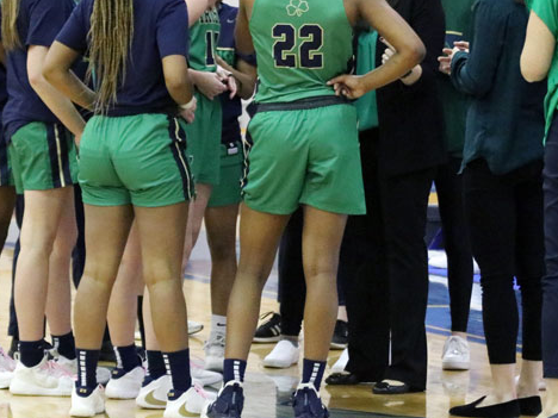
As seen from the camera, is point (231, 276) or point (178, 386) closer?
point (178, 386)

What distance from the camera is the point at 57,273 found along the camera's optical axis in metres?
9.86

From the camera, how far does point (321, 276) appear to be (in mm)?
8831

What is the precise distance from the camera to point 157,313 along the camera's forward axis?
28.9ft

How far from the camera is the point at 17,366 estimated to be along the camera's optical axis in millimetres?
9883

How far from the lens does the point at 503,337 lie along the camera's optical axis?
9223mm

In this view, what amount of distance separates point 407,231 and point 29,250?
1.25m

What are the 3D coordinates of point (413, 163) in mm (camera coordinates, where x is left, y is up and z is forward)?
(-433, 146, 9741)

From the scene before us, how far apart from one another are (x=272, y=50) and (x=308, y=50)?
4.9 inches

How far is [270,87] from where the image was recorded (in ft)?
29.0

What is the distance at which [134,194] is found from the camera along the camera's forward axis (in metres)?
8.71

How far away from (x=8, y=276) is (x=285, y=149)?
6.63 meters

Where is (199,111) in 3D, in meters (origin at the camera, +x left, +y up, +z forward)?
(0.26, 0.32, 9.94)

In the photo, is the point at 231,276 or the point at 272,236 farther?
the point at 231,276

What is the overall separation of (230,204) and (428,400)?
127cm

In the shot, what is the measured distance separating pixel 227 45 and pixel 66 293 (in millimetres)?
1165

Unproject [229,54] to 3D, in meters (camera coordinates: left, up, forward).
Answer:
(0.17, 0.54, 10.50)

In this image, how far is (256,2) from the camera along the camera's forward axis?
8752mm

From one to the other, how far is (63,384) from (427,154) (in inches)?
54.6

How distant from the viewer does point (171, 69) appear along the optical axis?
849 centimetres
